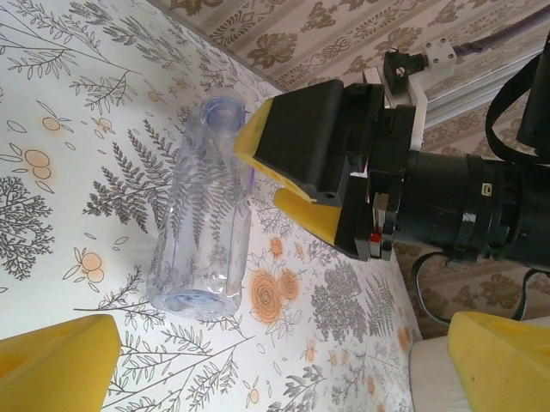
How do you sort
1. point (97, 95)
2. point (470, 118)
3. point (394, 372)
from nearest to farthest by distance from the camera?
point (97, 95) < point (394, 372) < point (470, 118)

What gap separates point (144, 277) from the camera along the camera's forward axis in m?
0.200

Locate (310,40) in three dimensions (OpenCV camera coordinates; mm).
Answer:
(44, -223, 448)

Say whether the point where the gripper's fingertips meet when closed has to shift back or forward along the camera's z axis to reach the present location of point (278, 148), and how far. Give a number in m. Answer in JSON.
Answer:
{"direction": "forward", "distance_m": 0.072}

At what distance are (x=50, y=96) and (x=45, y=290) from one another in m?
0.109

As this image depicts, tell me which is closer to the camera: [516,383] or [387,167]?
[516,383]

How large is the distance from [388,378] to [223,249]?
0.380m

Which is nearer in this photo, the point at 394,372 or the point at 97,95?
the point at 97,95

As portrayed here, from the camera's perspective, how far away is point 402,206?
182 millimetres

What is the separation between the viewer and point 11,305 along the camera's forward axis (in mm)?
142

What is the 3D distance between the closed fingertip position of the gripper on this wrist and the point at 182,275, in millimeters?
104

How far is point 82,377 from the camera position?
0.255 ft

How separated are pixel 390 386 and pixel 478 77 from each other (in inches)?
23.73

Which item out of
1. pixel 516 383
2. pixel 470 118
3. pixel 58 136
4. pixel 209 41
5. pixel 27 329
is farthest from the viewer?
pixel 470 118

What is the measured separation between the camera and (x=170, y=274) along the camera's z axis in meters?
0.187

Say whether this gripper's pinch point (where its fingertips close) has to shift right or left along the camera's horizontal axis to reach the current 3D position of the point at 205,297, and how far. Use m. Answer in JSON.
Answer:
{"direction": "left", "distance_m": 0.041}

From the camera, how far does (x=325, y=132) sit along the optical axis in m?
0.161

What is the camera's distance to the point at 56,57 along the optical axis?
20.0 cm

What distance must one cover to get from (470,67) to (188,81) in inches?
22.28

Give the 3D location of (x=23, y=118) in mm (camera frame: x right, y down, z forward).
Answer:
(-132, -46, 172)

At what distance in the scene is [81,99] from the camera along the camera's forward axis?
0.670 ft

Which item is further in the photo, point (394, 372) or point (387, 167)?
point (394, 372)

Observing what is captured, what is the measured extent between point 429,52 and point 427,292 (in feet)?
2.052

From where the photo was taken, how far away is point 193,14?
1.179ft

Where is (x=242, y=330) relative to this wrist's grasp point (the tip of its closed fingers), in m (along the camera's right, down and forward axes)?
(-0.028, 0.059, 0.160)

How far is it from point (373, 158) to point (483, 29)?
0.511 m

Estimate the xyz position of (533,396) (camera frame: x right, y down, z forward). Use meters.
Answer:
(0.051, 0.038, 0.066)
